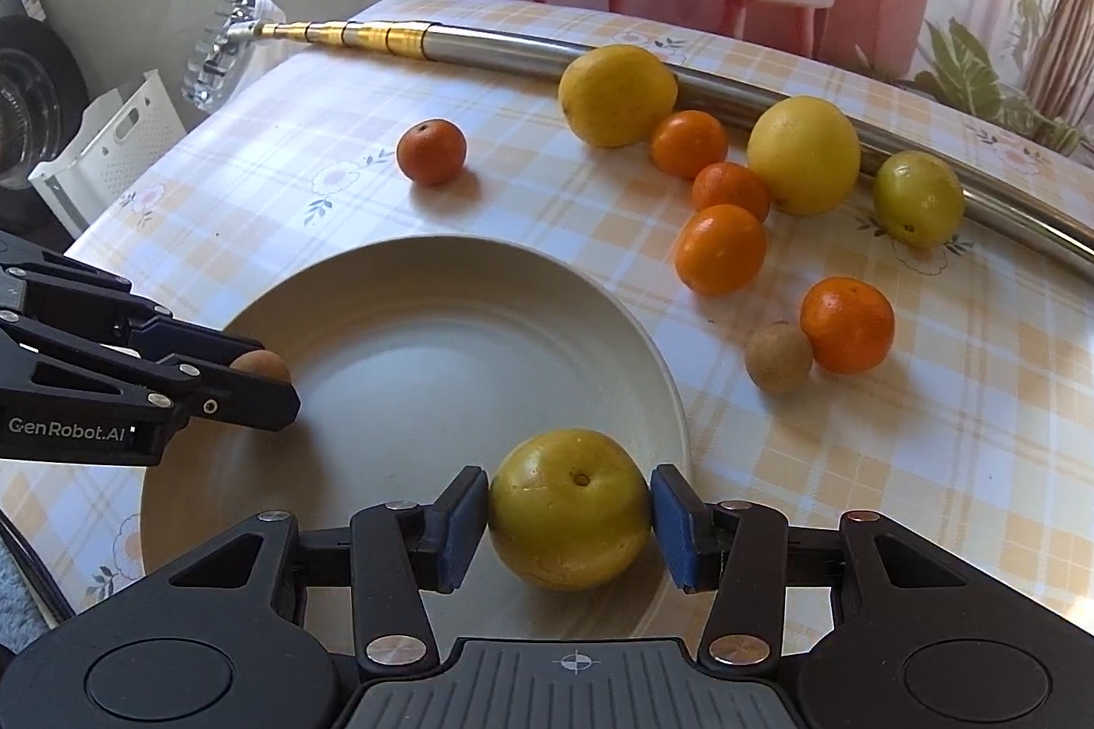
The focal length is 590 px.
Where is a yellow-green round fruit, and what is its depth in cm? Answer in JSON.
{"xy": [570, 508], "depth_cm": 12.5}
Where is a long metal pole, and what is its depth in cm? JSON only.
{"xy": [502, 49], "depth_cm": 35.3}
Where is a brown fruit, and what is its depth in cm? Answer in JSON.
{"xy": [262, 364], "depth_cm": 19.0}
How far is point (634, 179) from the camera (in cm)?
29.0
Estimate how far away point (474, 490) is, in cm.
12.3
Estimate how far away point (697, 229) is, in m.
0.23
